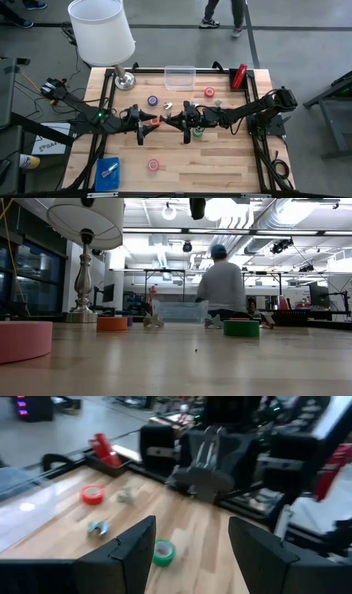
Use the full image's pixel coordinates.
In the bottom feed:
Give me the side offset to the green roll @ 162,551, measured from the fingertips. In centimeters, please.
4.5 cm left.
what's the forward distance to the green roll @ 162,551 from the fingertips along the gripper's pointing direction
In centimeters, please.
25.6 cm.
